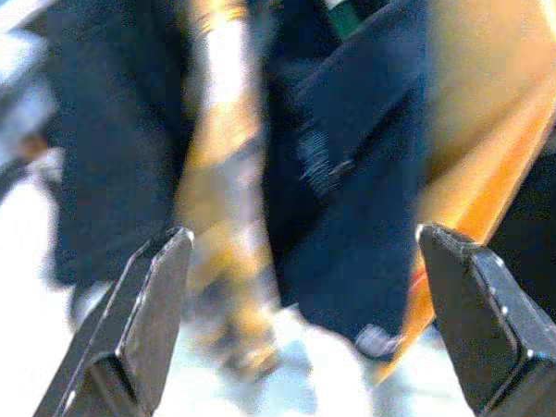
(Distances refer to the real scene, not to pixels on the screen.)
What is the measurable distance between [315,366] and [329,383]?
0.148 ft

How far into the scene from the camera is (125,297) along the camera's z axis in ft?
0.25

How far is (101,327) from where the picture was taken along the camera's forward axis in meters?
0.07

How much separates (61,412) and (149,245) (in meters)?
0.04

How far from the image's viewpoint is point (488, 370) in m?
0.07

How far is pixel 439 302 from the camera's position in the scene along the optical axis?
98 millimetres

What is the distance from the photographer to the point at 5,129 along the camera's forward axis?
88.2 cm

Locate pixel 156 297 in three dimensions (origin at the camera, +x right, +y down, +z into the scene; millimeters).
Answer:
(-26, 19, 82)

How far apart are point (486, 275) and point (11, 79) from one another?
1.05m

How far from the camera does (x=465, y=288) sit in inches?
3.24

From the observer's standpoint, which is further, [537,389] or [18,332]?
[18,332]

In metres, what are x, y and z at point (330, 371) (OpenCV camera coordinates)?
(0.115, 0.355, 0.819)

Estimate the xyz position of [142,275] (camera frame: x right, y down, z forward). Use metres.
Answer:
(-0.028, 0.014, 0.080)

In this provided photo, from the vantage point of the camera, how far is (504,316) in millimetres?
70

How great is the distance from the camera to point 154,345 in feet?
0.26

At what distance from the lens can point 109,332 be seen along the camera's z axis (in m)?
0.07

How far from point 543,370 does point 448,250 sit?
3.4cm

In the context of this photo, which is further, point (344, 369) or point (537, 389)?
point (344, 369)

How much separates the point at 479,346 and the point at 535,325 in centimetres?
1.3

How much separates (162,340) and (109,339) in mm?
18
